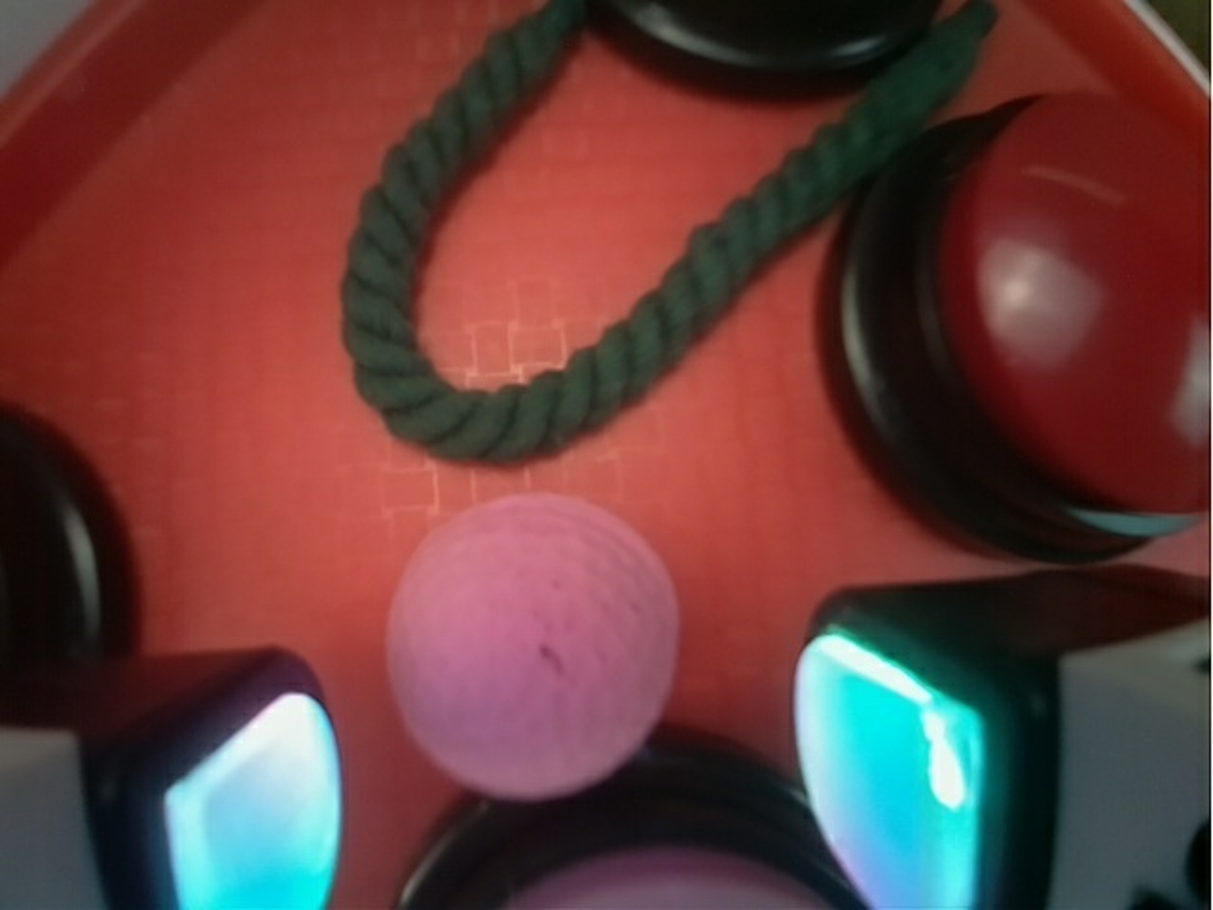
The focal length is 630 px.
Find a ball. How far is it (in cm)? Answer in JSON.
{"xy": [533, 626], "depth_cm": 7.6}
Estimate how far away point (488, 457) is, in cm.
10.9
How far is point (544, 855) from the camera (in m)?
0.084
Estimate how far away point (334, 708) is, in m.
0.109
